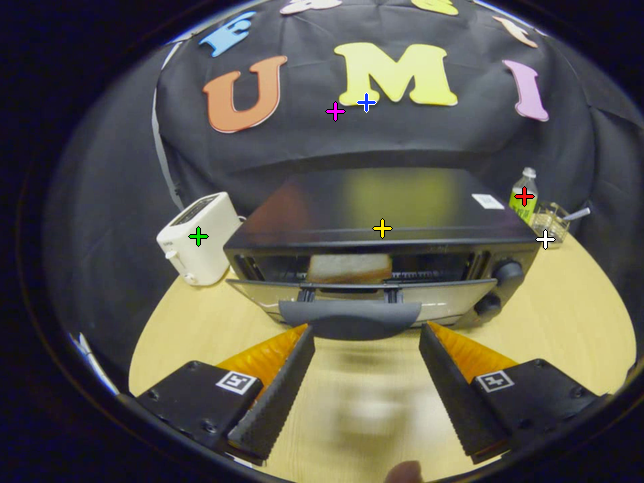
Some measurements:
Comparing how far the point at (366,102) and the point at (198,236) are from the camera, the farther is the point at (366,102).
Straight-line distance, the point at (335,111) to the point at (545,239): 0.73m.
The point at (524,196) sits 0.31m from the camera.
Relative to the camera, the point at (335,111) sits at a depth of 0.54m.
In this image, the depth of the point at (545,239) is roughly 0.32m.
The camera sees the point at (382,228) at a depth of 0.19m.
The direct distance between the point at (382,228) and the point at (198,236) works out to 0.39m.
